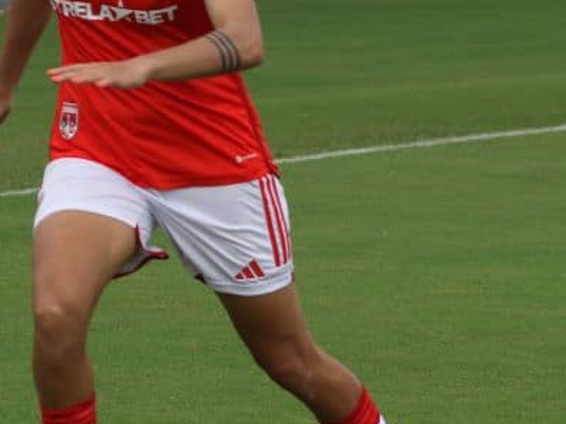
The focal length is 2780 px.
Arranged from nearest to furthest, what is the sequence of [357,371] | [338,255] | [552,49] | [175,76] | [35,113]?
[175,76], [357,371], [338,255], [35,113], [552,49]

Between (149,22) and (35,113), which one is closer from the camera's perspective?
(149,22)

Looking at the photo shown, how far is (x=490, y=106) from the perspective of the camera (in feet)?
61.7

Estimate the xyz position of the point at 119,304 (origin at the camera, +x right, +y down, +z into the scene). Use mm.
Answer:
(-643, 364, 10932)

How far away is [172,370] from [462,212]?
442cm

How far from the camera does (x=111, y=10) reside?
21.3 feet

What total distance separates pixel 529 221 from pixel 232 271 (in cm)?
697

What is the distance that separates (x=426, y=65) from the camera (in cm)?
2192

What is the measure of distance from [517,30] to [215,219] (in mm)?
18826

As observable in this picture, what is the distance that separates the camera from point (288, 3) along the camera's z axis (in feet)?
91.5

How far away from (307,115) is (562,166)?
2976 millimetres

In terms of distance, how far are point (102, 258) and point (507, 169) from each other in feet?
30.2

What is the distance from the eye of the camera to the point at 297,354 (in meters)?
6.58

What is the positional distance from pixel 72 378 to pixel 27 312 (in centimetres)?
435

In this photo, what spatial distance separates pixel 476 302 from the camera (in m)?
10.9

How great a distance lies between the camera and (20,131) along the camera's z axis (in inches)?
679

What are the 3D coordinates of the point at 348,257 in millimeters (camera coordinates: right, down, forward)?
(287, 197, 12159)

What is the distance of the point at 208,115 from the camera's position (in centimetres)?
649

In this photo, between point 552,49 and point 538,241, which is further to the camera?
point 552,49

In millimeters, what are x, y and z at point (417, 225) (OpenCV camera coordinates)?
(634, 64, 13172)

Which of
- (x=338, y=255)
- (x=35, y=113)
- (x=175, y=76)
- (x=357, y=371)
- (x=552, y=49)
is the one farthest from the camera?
(x=552, y=49)

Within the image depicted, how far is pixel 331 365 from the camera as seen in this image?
6.65 m
